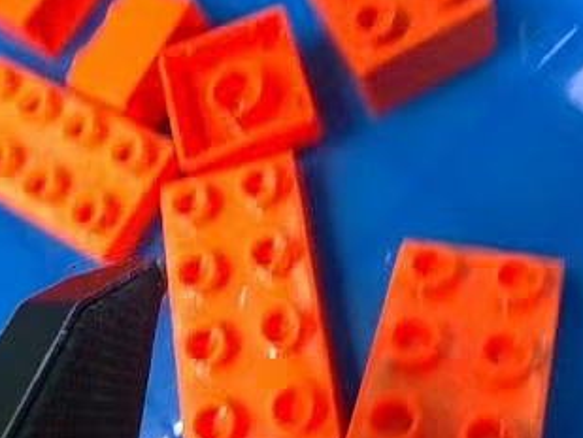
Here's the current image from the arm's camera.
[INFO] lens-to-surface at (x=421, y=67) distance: 6.2 inches
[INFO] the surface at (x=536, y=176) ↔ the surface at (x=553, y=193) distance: 0.2 inches
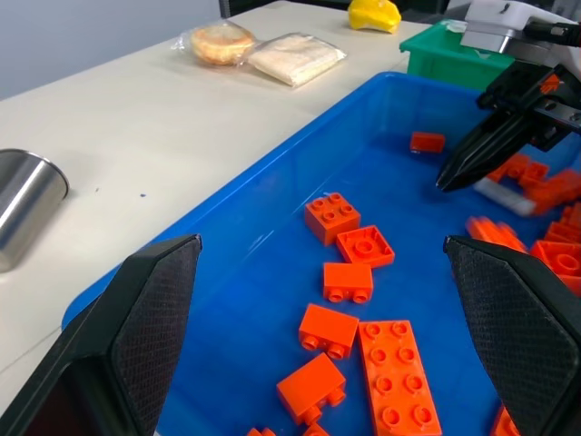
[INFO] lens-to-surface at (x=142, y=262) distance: 2.9 inches
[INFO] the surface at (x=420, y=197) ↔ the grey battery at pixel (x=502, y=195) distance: 2.5 inches
